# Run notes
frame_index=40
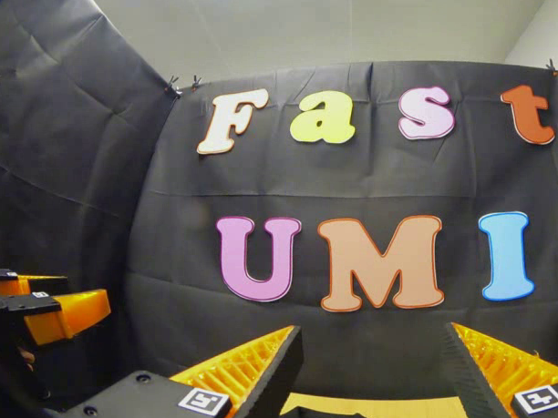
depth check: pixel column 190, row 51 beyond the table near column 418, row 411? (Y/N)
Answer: Y
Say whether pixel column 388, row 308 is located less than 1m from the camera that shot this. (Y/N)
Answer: Y
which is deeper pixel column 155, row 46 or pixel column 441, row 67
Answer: pixel column 155, row 46
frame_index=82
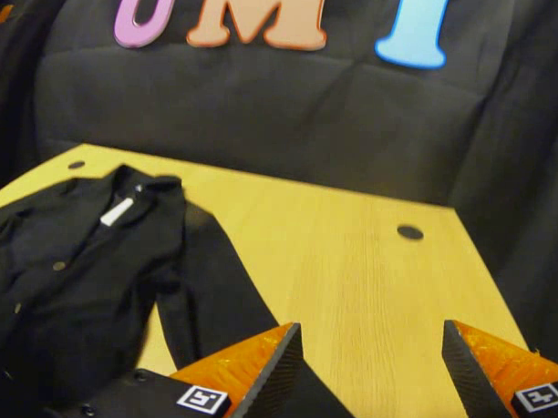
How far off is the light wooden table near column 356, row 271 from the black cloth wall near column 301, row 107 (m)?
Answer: 0.480m
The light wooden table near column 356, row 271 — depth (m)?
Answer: 0.444m
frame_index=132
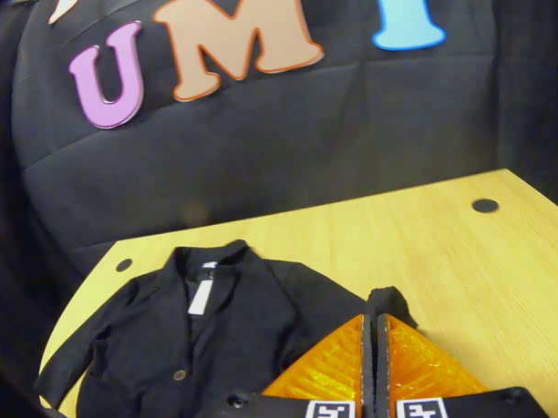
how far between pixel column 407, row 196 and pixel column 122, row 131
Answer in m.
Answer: 0.780m
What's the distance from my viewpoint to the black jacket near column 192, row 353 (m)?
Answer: 0.380m
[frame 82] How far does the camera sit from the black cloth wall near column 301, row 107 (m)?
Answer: 0.708m
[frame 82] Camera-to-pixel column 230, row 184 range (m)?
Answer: 0.723m
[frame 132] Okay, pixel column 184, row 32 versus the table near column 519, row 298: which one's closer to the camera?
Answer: the table near column 519, row 298
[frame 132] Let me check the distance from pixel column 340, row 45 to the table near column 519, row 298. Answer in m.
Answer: 0.657m
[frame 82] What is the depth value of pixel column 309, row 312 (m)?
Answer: 0.362m
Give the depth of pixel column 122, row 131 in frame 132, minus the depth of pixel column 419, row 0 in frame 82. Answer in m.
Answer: 0.248m
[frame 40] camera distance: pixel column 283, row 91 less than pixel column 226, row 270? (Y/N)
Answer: N
